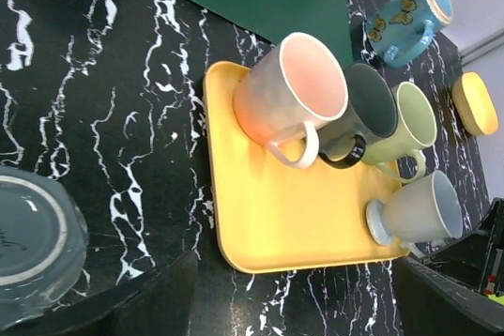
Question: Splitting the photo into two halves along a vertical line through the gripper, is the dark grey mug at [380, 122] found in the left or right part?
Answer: right

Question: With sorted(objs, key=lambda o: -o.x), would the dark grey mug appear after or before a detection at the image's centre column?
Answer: before

